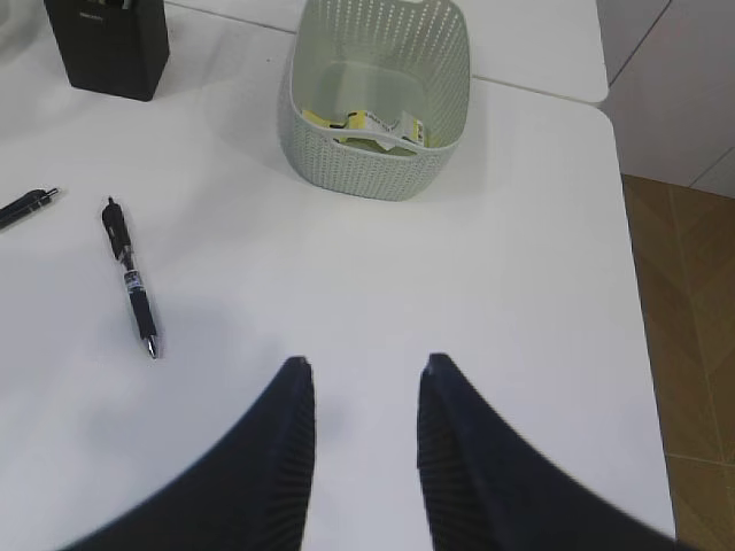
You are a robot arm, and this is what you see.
[request] What is the depth value of point (43, 460)? No need to be exact. Write numbers in words.
[reply] Thirty-seven centimetres.
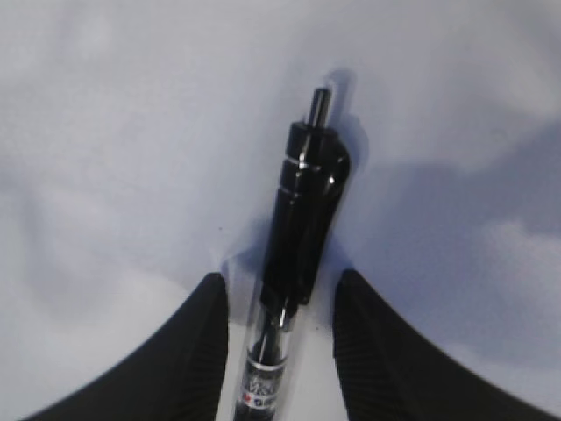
[request] What is the depth value of point (289, 324)? No need to be exact. Write numbers in words.
[reply] Twelve centimetres.
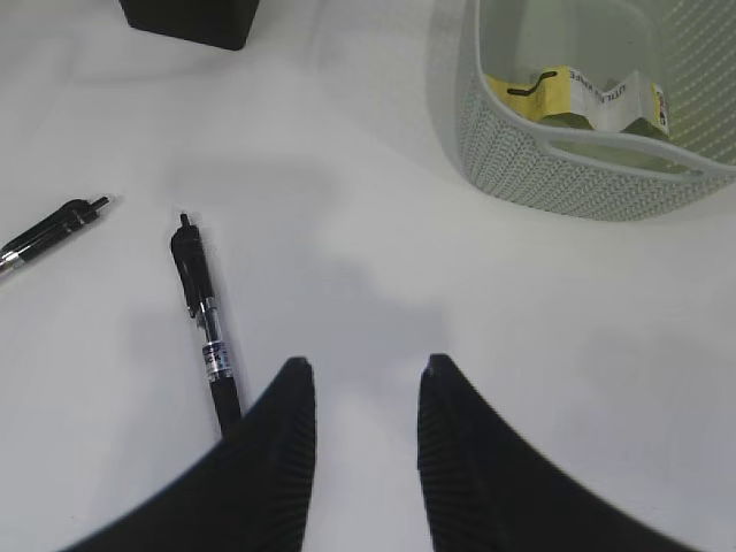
[request] What is the depth value of point (500, 20)? No need to be exact. Write numbers in words.
[reply] Thirty-eight centimetres.
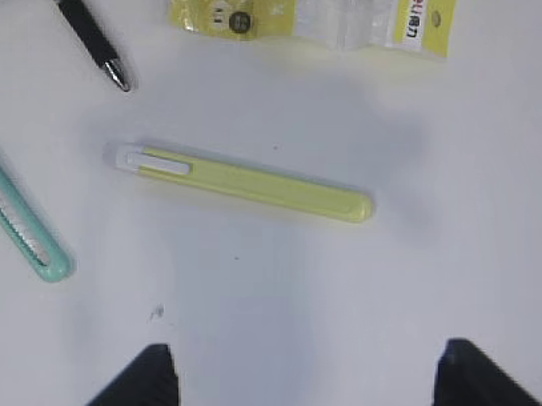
[request] What is the depth value of point (65, 83)? No need to be exact. Write numbers in words.
[reply] Thirty-five centimetres.
